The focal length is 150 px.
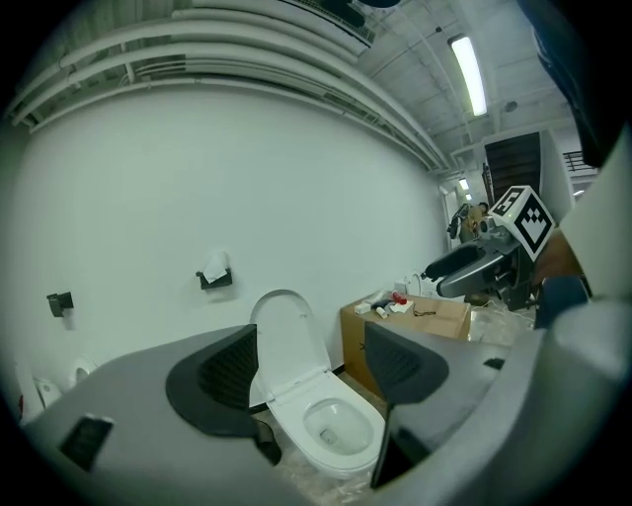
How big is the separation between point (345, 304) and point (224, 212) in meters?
1.104

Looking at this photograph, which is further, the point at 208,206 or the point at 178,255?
the point at 208,206

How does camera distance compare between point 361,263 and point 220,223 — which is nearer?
point 220,223

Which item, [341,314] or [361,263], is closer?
[341,314]

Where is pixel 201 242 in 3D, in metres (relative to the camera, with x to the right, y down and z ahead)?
(-0.616, -0.061, 0.701)

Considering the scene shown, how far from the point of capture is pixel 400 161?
1906 millimetres

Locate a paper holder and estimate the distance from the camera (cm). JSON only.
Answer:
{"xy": [219, 283], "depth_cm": 69.3}

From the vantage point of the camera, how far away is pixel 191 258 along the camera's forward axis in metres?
0.670

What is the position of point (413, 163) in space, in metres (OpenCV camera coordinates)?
(1.794, -1.653, 2.198)

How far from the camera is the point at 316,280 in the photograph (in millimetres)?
1063

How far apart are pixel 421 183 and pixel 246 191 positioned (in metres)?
2.964

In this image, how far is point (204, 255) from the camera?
70.8 cm

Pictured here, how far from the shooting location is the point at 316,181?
1.085 meters

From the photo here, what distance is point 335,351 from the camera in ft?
3.765

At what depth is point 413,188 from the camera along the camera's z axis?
6.716ft

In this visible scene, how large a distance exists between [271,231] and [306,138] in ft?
2.787

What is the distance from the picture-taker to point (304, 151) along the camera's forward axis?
40.92 inches

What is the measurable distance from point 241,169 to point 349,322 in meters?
1.311
